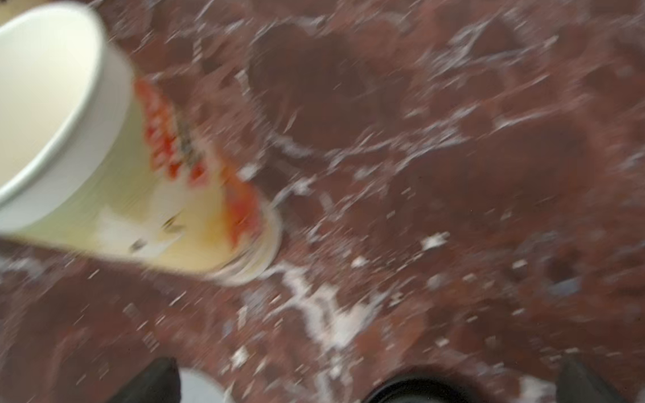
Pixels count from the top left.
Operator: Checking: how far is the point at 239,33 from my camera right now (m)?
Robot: 0.393
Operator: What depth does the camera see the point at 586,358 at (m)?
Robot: 0.196
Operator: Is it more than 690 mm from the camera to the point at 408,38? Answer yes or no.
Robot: no
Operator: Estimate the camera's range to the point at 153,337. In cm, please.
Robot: 30.3
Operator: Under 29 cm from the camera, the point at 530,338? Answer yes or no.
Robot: yes
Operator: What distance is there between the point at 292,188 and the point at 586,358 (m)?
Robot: 0.211
